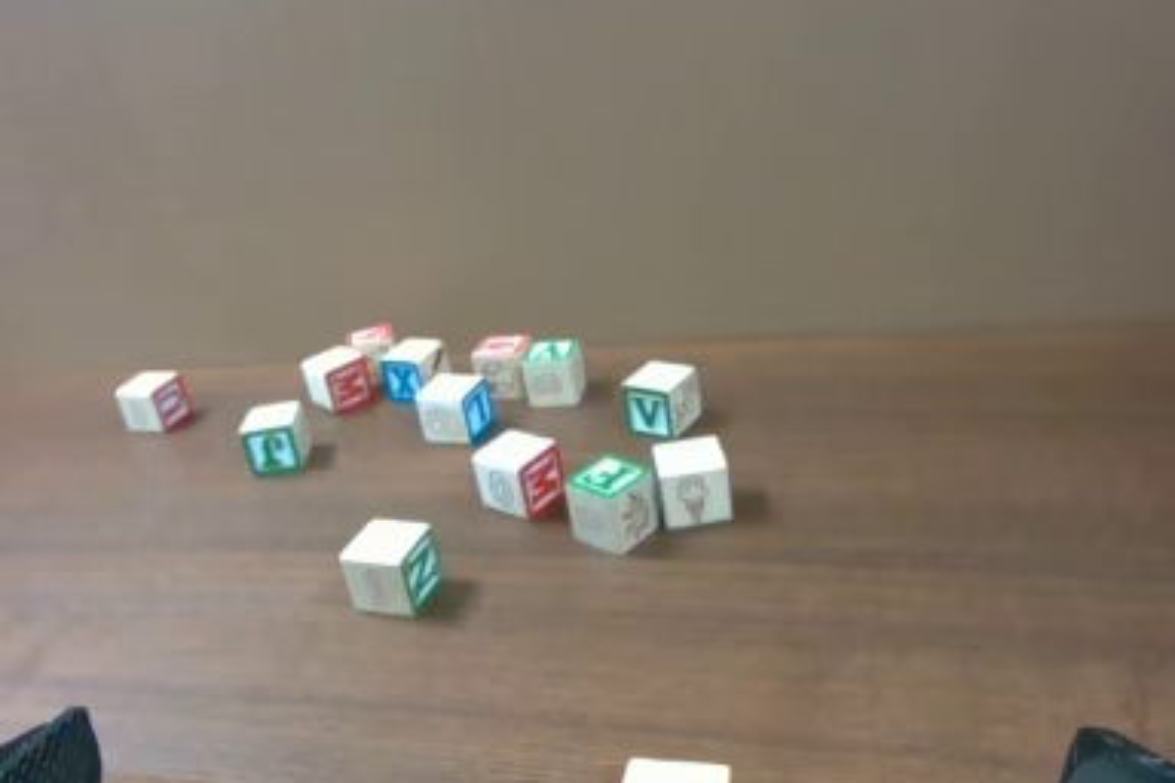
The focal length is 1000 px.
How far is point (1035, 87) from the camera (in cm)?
51.9
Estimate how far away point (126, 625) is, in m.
0.452
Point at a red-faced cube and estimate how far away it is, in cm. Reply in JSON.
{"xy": [331, 368], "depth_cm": 61.5}
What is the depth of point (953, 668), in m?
0.344
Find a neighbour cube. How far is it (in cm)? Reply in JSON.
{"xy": [515, 463], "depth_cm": 46.8}
